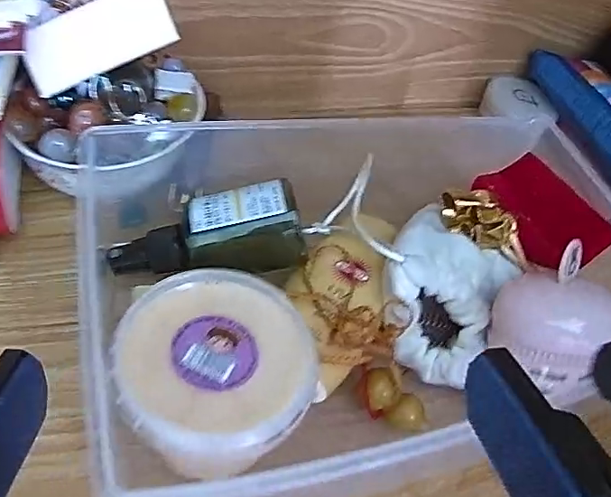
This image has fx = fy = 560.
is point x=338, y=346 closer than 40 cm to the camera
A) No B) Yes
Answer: B
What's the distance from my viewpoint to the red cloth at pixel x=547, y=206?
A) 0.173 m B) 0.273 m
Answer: B
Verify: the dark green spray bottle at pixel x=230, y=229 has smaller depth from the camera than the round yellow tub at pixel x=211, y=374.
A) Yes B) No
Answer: B
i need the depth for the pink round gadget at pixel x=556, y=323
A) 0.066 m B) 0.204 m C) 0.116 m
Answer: B
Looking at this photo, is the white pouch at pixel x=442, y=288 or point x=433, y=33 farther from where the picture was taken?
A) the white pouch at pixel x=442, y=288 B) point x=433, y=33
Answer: B
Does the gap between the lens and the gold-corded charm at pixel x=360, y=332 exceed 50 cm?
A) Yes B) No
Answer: B
